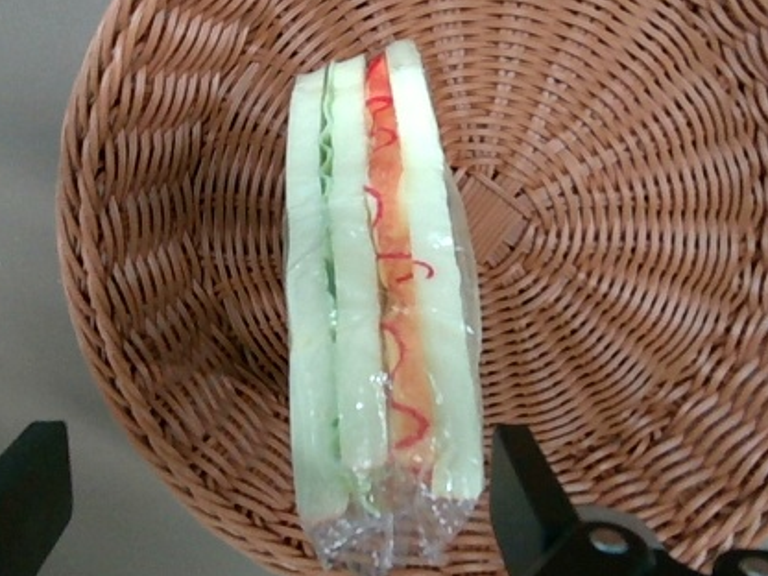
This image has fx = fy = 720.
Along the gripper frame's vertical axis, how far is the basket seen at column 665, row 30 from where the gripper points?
up by 9.9 centimetres
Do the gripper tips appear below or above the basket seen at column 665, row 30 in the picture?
below
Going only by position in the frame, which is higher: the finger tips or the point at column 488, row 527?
the finger tips
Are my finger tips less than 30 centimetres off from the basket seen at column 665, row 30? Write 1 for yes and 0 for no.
1
